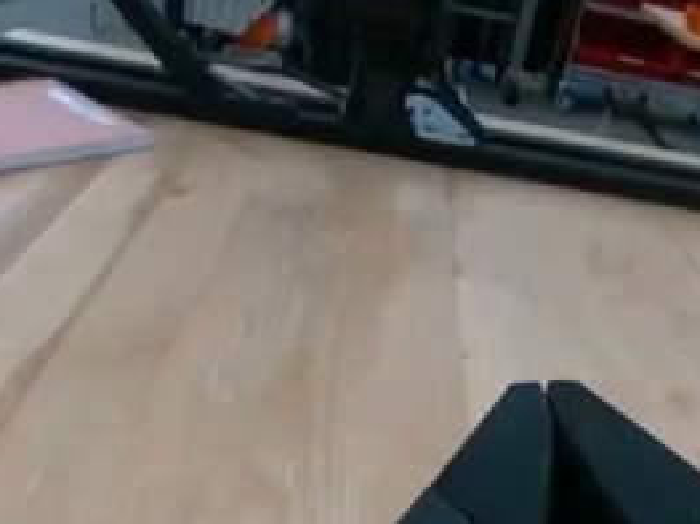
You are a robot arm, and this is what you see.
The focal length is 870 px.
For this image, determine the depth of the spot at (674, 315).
522 millimeters.
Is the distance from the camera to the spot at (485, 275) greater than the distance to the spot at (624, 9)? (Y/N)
N.
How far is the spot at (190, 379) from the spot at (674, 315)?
303 millimeters.
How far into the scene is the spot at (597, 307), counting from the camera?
517 millimeters.
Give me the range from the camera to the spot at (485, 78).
4246 millimeters.
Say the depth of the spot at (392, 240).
563 millimeters.
